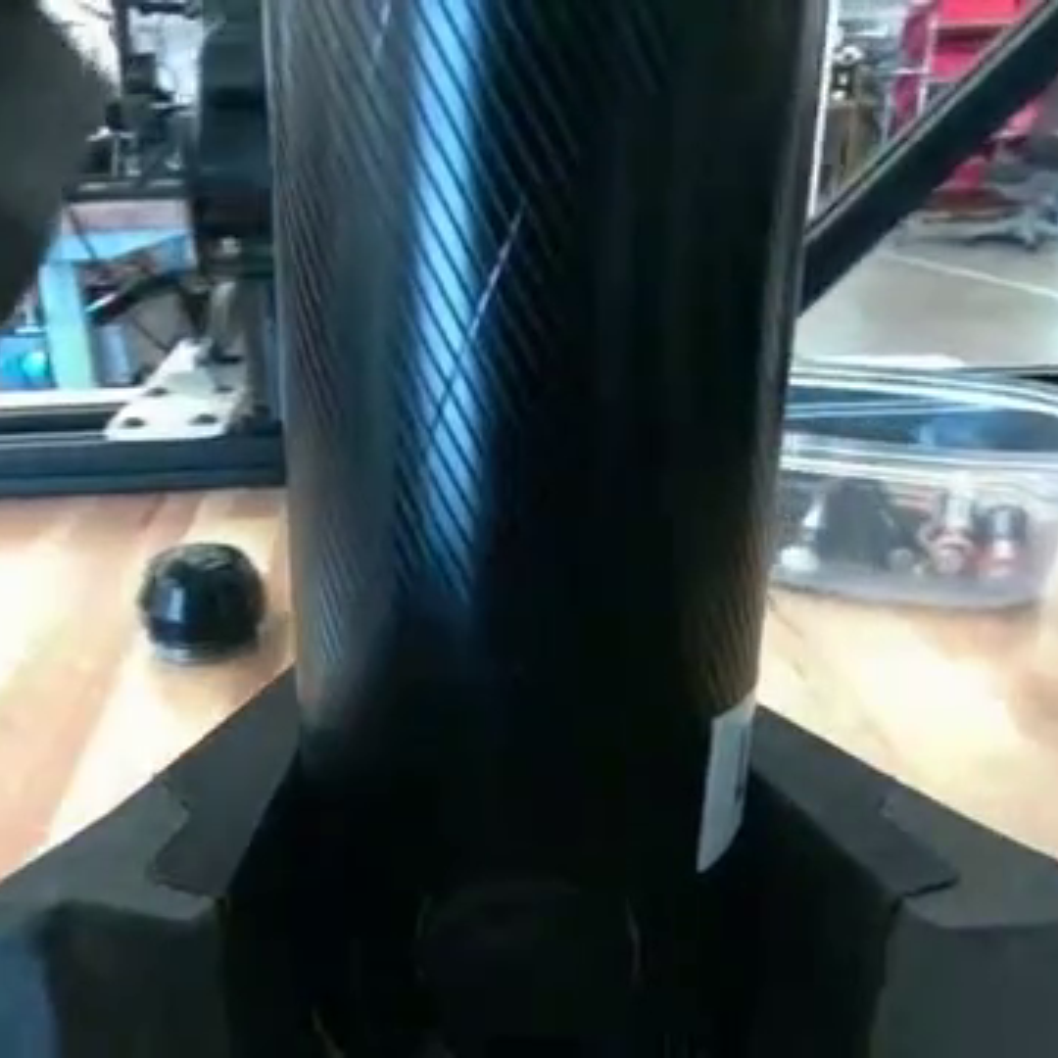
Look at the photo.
1. Which of the tube or the small cap at (201, 598) survives longer if the picture is cropped upward from its bottom?
the tube
2. In a left-right mirrored copy of the photo, which side of the small cap at (201, 598) is the tube on, left or right?
left
3. Say someone nudges the small cap at (201, 598) straight away from the middle of the picture. Would it slide right or left?
left
4. Suppose a sound pulse were emitted from the camera. Which would it hit later, the tube or the small cap at (201, 598)?
the small cap
